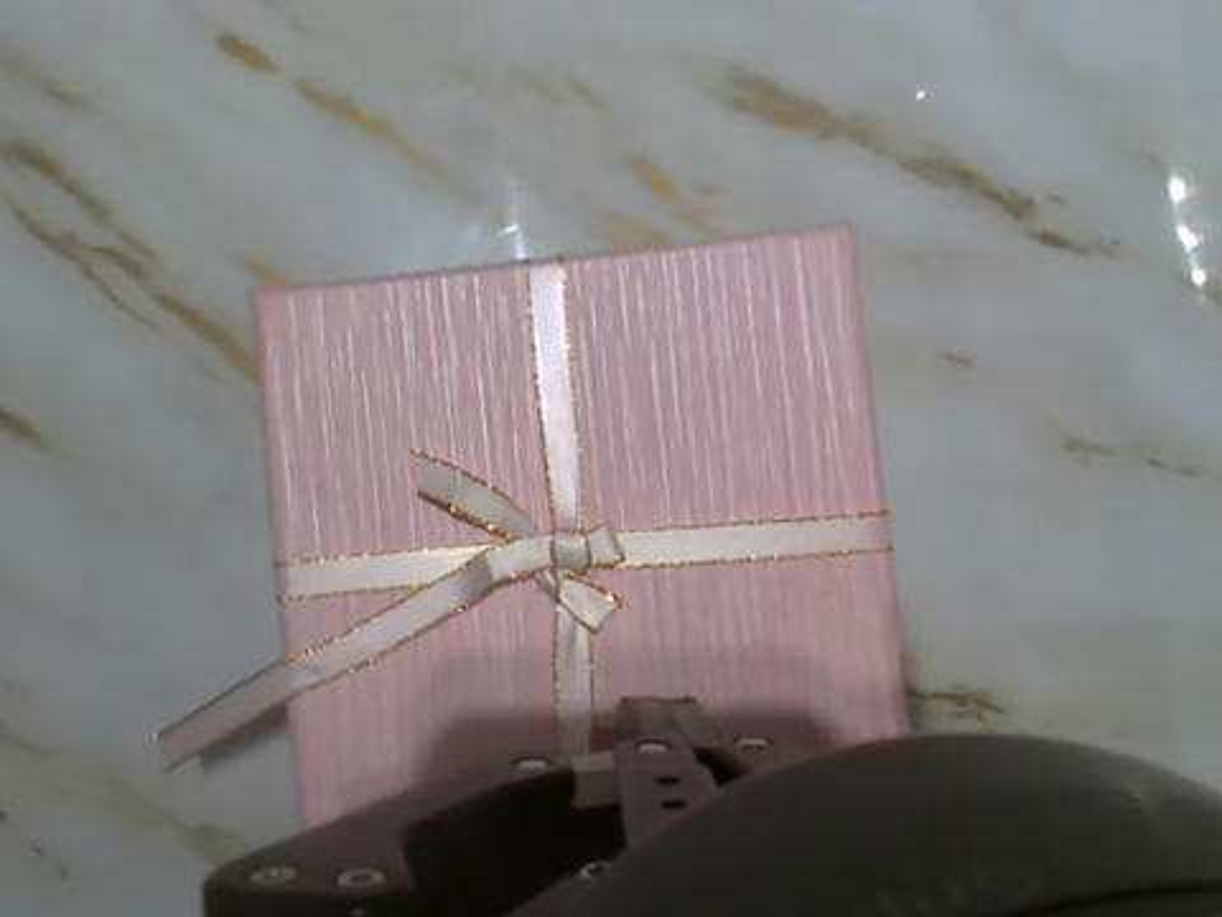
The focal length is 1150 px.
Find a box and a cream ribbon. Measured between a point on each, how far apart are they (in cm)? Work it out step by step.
Box: at (632, 390), depth ≈ 28.3 cm
Cream ribbon: at (451, 576), depth ≈ 27.9 cm
Offset in the image plane ≈ 6.3 cm
Depth offset = 28.3 − 27.9 = 0.4 cm
Total distance = √(offset in the image plane² + depth offset²) = √(6.3² + 0.4²) = 6.3 cm
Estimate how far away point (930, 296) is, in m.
0.357
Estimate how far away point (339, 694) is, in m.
0.279
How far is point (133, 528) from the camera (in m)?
0.358
